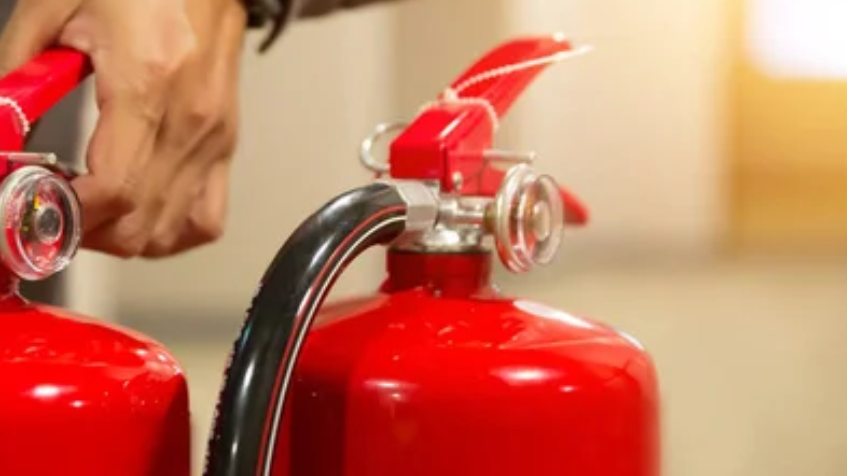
How far is the chrome valve at (14, 225) from me, looking through this camera?
A) 20 inches
B) 33 inches

B

How far do you reckon the extinguisher lever at (477, 123) is from the chrome valve at (14, 225)?
A) 8 inches
B) 4 inches
C) 2 inches

A

